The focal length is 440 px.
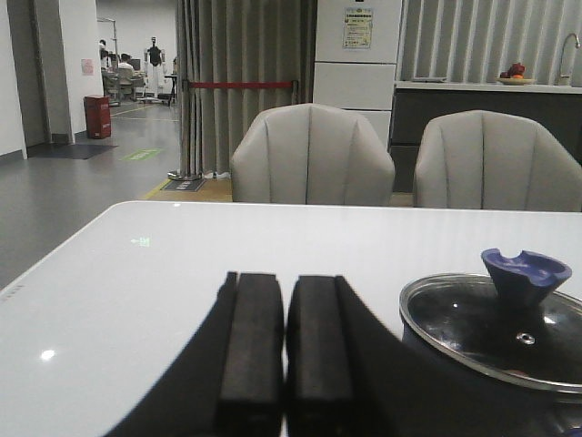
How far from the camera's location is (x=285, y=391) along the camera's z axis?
8.1 cm

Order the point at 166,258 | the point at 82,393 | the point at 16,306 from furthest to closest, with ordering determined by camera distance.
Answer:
the point at 166,258
the point at 16,306
the point at 82,393

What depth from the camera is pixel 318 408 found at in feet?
0.256

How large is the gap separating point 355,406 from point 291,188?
1323mm

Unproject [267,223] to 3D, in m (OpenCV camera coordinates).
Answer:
(-0.044, 0.046, 0.814)

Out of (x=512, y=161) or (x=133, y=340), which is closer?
(x=133, y=340)

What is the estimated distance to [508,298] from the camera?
1.120 feet

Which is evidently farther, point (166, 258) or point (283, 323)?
point (166, 258)

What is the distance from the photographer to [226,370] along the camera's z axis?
3.17 inches

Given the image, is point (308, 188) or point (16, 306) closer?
point (16, 306)

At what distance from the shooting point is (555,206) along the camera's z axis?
128.0 centimetres

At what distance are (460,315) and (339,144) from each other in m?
1.056

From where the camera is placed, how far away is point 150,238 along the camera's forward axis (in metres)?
0.706

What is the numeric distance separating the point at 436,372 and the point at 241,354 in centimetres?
3.6

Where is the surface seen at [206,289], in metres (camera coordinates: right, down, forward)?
(-0.108, 0.116, 0.567)

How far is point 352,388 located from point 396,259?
0.619m

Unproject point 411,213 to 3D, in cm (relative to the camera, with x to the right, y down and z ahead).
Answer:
(24.3, 3.1, 90.8)

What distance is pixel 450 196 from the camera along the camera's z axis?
1355 millimetres

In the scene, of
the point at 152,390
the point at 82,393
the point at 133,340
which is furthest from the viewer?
the point at 133,340

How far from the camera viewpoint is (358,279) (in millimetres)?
608

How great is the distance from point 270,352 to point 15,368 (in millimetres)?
434

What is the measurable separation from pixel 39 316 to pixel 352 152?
102.0 centimetres

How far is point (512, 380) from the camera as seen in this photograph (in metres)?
0.285
